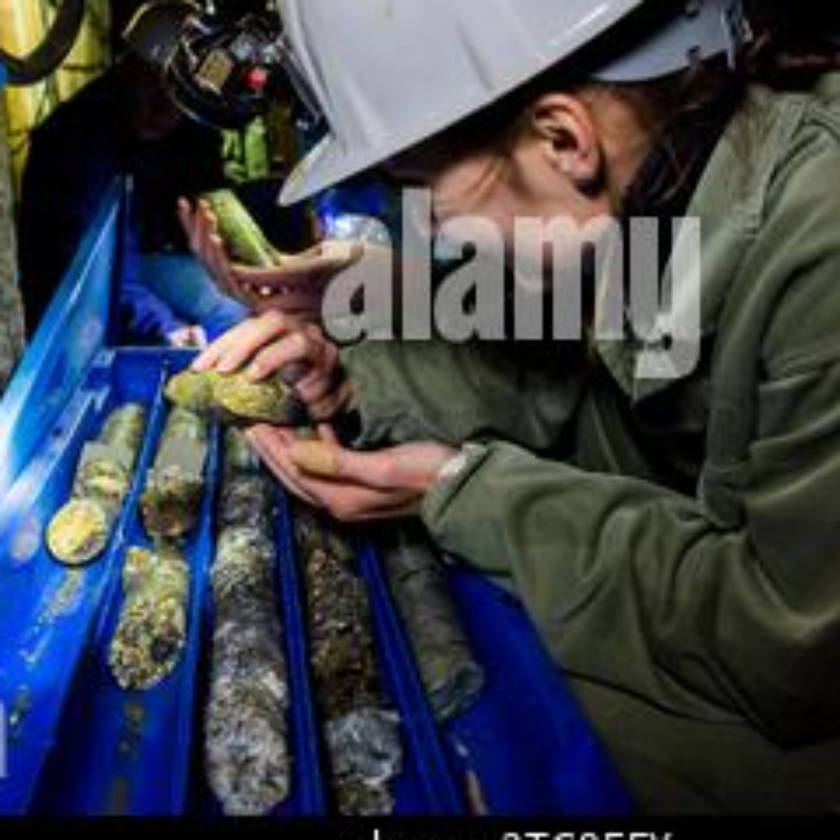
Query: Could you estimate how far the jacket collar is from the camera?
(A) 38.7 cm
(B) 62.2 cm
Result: B
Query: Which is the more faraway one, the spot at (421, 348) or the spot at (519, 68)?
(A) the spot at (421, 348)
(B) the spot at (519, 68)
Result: A
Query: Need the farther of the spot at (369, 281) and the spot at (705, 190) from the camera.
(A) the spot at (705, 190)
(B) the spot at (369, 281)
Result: B
